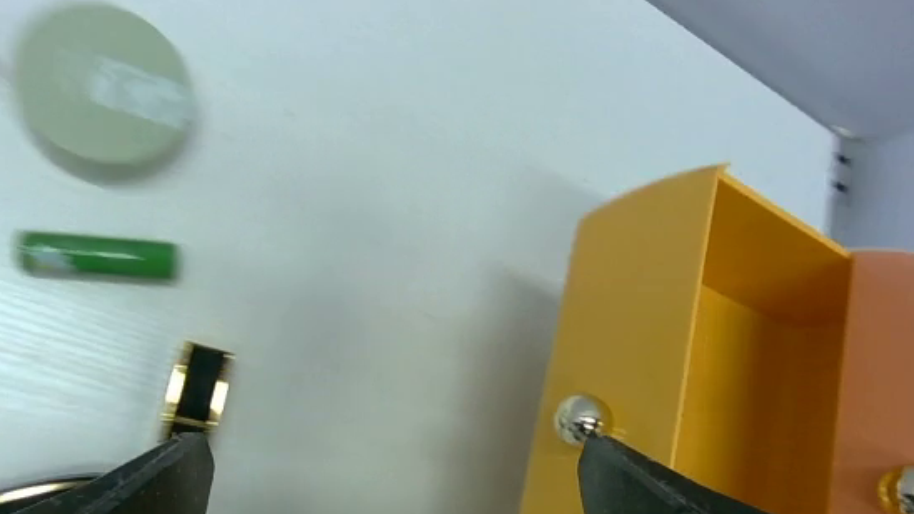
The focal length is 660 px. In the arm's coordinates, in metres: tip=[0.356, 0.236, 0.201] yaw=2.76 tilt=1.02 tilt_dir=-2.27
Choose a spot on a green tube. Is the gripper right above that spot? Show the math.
Green tube: pixel (47, 254)
Spot straight below the gripper: (212, 431)
Offset right in the picture ≈ -0.077 m
Offset up in the picture ≈ 0.079 m
Picture right, in the arm's axes = (cos(yaw), sin(yaw)) = (cos(2.76), sin(2.76)) = (-0.928, 0.372)
Picture up, in the arm's axes = (-sin(yaw), cos(yaw)) = (-0.372, -0.928)
Move = offset right × picture right + offset up × picture up = -0.077 × (-0.928, 0.372) + 0.079 × (-0.372, -0.928) = (0.042, -0.102) m
Target = tip + move = (0.356, 0.236) + (0.042, -0.102) = (0.398, 0.134) m
Length of the move = √(0.042² + (-0.102)²) = 0.110 m
Lined up (within 0.02 m)? 0.110 ≥ 0.02, so no
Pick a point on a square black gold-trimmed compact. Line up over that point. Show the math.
Square black gold-trimmed compact: pixel (199, 384)
Spot straight below the gripper: (212, 431)
Offset right in the picture ≈ -0.010 m
Offset up in the picture ≈ 0.023 m
Picture right, in the arm's axes = (cos(yaw), sin(yaw)) = (cos(2.76), sin(2.76)) = (-0.928, 0.372)
Picture up, in the arm's axes = (-sin(yaw), cos(yaw)) = (-0.372, -0.928)
Move = offset right × picture right + offset up × picture up = -0.010 × (-0.928, 0.372) + 0.023 × (-0.372, -0.928) = (0.001, -0.025) m
Target = tip + move = (0.356, 0.236) + (0.001, -0.025) = (0.357, 0.211) m
Length of the move = √(0.001² + (-0.025)²) = 0.025 m
Lined up already (within 0.02 m)? 0.025 ≥ 0.02, so no
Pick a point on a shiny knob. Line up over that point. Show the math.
Shiny knob: pixel (581, 418)
Spot straight below the gripper: (212, 431)
Offset right in the picture ≈ 0.119 m
Offset up in the picture ≈ 0.006 m
Picture right, in the arm's axes = (cos(yaw), sin(yaw)) = (cos(2.76), sin(2.76)) = (-0.928, 0.372)
Picture up, in the arm's axes = (-sin(yaw), cos(yaw)) = (-0.372, -0.928)
Move = offset right × picture right + offset up × picture up = 0.119 × (-0.928, 0.372) + 0.006 × (-0.372, -0.928) = (-0.113, 0.039) m
Target = tip + move = (0.356, 0.236) + (-0.113, 0.039) = (0.243, 0.275) m
Length of the move = √((-0.113)² + 0.039²) = 0.120 m
Lined up already (within 0.02 m)? 0.120 ≥ 0.02, so no
